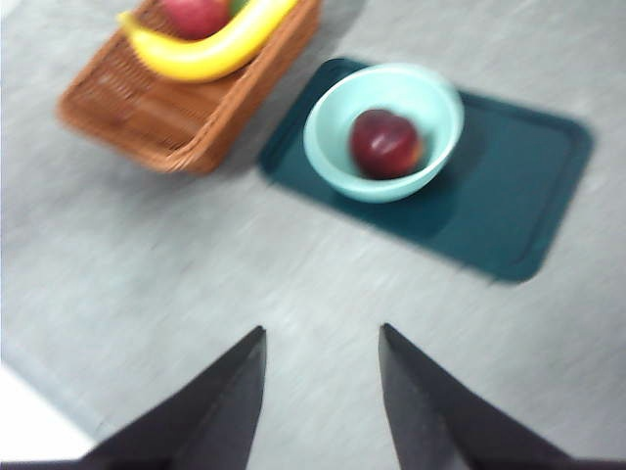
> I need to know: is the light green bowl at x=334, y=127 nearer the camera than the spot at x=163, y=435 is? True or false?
False
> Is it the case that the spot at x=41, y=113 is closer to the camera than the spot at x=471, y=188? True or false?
False
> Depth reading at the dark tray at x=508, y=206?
Around 14.1 inches
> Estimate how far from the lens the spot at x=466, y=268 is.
Around 13.7 inches
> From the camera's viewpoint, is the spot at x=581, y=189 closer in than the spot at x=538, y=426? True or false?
False
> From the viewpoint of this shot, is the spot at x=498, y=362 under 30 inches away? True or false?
True
